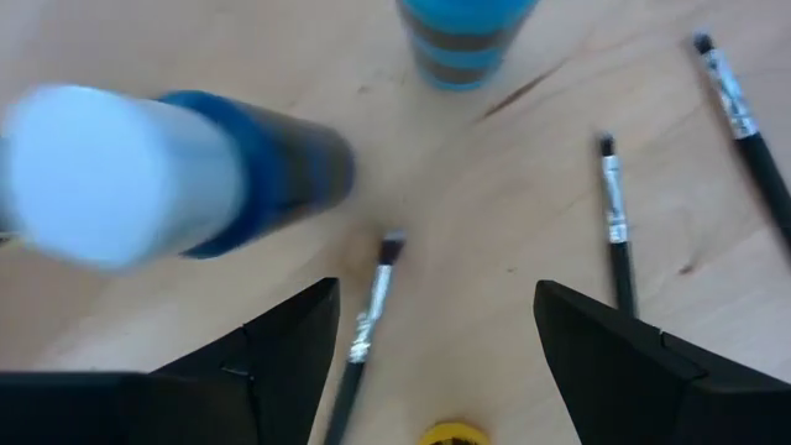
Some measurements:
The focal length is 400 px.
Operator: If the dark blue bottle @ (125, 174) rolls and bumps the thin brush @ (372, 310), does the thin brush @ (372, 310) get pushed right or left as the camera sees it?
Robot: right
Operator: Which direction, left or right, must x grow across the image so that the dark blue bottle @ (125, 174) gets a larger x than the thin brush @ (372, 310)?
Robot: left
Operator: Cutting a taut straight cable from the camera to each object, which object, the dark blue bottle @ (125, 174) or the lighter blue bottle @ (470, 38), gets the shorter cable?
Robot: the dark blue bottle
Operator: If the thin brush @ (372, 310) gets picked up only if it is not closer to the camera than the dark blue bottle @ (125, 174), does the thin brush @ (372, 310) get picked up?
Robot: yes
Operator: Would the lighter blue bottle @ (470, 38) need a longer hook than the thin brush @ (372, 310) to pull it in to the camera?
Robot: no
